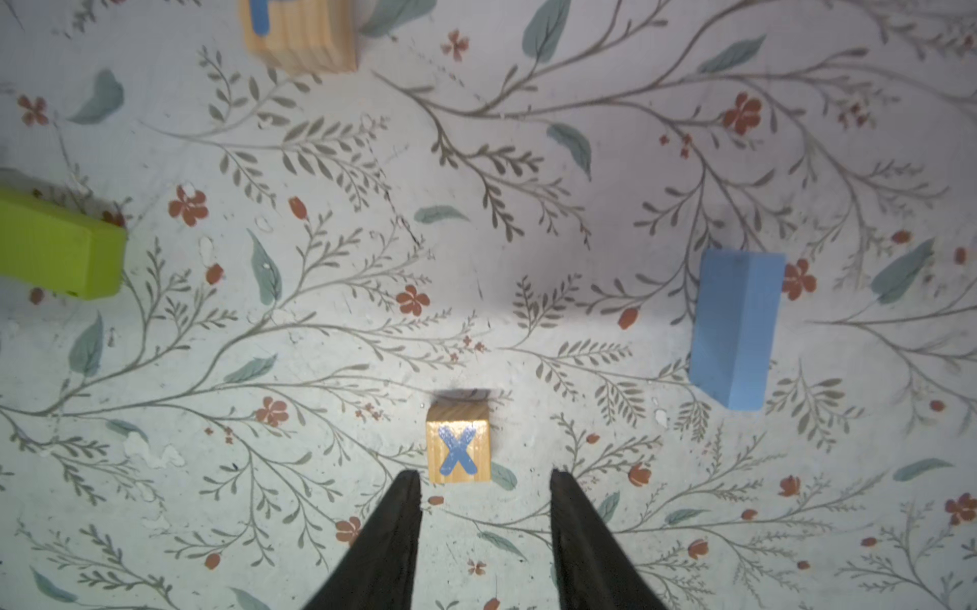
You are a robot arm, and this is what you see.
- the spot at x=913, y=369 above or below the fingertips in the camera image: Above.
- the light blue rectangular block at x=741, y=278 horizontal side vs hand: Right.
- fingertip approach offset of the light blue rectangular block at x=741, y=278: 60mm.
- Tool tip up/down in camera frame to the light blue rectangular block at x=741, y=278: Up.
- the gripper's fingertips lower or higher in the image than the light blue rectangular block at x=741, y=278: Lower.
